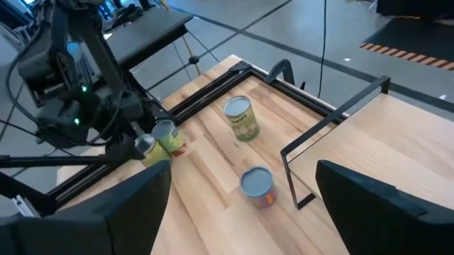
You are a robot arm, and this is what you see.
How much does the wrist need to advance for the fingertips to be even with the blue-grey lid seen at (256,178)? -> Approx. 29.3 centimetres
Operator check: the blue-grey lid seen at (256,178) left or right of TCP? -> Right
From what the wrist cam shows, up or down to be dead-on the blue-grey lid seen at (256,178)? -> Down
